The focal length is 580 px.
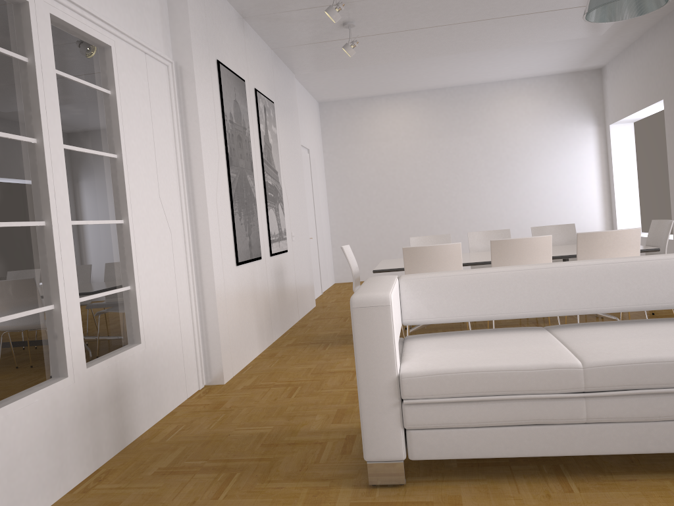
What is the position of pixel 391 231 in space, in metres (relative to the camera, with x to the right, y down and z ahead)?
(1.05, -0.18, 11.17)

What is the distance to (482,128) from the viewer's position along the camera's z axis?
35.6 ft

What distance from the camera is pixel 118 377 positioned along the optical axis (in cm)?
333

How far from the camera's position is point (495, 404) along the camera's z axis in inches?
96.2

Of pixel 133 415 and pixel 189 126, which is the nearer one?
pixel 133 415

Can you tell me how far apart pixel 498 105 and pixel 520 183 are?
4.94ft

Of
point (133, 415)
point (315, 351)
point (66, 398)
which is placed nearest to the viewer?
point (66, 398)

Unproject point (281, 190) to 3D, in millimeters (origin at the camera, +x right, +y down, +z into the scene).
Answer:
(-654, -587, 6858)

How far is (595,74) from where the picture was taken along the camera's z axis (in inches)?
414

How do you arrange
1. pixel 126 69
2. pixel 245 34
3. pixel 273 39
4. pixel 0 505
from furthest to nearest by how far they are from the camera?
pixel 273 39 > pixel 245 34 > pixel 126 69 > pixel 0 505

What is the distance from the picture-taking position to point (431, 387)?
2472 millimetres

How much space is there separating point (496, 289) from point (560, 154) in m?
8.48

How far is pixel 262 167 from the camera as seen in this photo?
6156 millimetres

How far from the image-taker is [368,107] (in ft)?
36.5

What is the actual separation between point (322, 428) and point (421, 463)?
768mm

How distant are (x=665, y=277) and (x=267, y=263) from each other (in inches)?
155

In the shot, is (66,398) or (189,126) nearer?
(66,398)

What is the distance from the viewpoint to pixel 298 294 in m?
7.38

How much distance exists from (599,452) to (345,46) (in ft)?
16.5

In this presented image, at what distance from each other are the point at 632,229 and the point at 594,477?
2564mm

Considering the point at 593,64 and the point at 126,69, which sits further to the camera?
the point at 593,64

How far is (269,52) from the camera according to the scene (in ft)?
22.8

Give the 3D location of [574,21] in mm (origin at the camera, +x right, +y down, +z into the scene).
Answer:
(2861, -2635, 7017)
